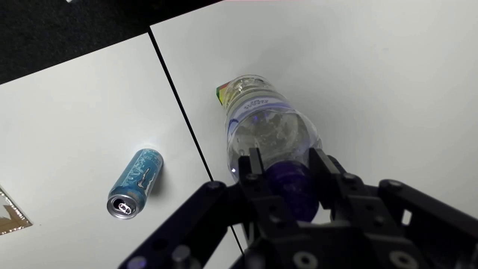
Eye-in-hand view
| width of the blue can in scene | 63 mm |
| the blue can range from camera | 467 mm |
